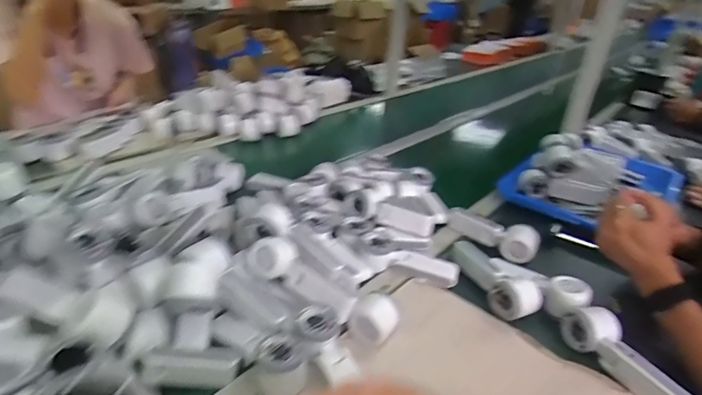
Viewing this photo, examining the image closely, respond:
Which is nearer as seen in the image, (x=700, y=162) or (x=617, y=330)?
(x=617, y=330)

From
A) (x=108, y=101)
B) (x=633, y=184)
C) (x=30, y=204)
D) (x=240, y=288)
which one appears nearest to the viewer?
(x=240, y=288)

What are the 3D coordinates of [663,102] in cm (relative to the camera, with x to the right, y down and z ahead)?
(157.4, -47.9, 218.1)

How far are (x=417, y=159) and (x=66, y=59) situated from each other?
4.710 ft

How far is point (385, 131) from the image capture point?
6.550 ft

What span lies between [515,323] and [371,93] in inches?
48.74

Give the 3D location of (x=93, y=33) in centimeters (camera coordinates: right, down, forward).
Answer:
(-76.7, -49.0, 129.2)

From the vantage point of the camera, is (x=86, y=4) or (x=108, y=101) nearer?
(x=86, y=4)

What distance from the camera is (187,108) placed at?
120.3 cm

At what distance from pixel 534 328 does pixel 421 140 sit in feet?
4.722

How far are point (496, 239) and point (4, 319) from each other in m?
0.734

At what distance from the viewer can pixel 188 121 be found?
4.006 ft

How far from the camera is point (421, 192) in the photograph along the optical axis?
944 millimetres

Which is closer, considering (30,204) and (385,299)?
(385,299)

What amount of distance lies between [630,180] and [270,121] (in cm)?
98.5

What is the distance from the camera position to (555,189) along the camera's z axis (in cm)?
99.6

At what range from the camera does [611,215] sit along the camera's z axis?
645 mm

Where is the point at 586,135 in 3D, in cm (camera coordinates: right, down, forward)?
(72.7, -19.1, 133.9)

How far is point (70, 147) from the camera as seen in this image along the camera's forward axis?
1.023 meters

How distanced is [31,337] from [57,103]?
1.057m

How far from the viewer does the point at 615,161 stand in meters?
1.165

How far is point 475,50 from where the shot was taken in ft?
7.817

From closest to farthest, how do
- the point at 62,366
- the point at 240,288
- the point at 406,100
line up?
the point at 62,366 < the point at 240,288 < the point at 406,100
